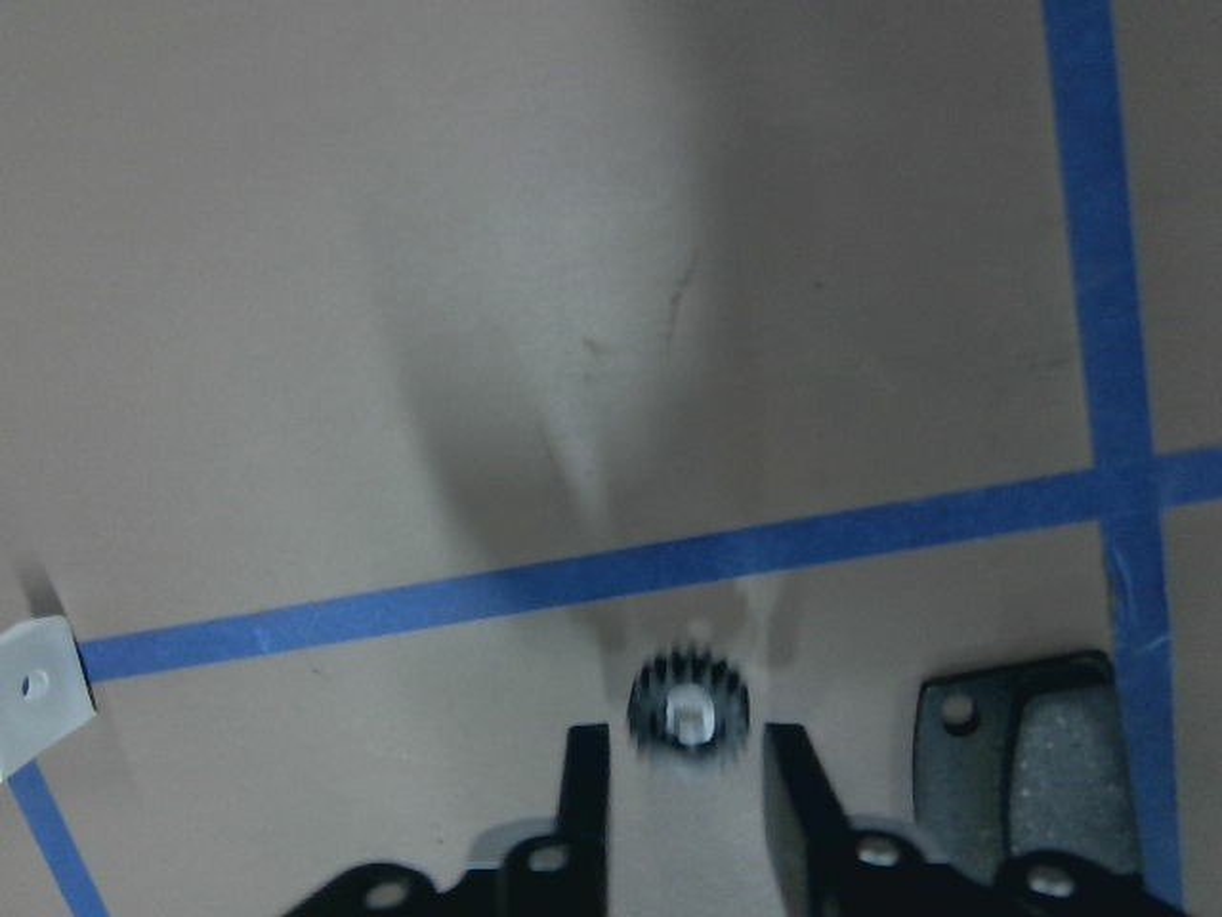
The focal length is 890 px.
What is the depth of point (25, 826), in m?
0.210
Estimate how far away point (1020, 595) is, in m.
0.167
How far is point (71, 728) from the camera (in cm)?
19.0
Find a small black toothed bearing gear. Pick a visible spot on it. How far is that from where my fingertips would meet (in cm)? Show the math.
Where the fingertips would meet: pixel (684, 779), depth ~ 16.0 cm
Small black toothed bearing gear: pixel (690, 707), depth ~ 17.3 cm
Ahead = object depth - fingertip depth = 17.3 - 16.0 = 1.3 cm
Right of the fingertips ~ 0.2 cm
Down from the fingertips ~ -1.0 cm
Total distance = sqrt(ahead**2 + right**2 + down**2) = sqrt(1.3**2 + 0.2**2 + (-1.0)**2) = 1.7 cm
